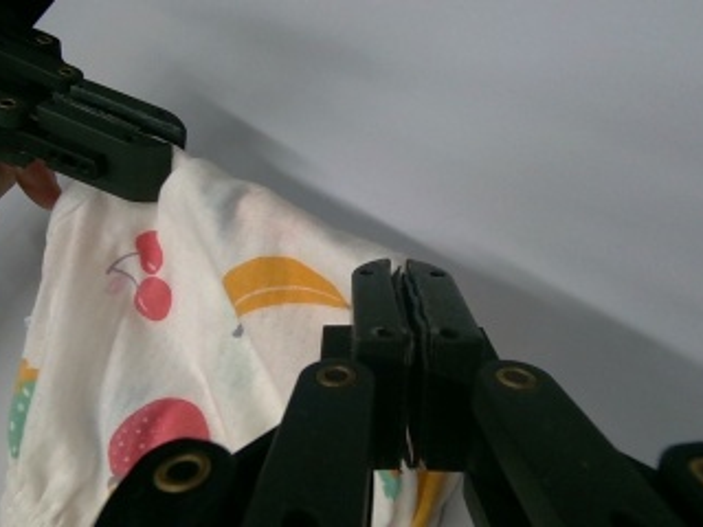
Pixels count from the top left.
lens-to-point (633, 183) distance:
0.128 metres.
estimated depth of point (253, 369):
0.116 metres.
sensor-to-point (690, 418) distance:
0.103 metres.
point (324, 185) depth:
0.181 metres.
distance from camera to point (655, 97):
0.135 metres.
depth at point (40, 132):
0.149 metres.
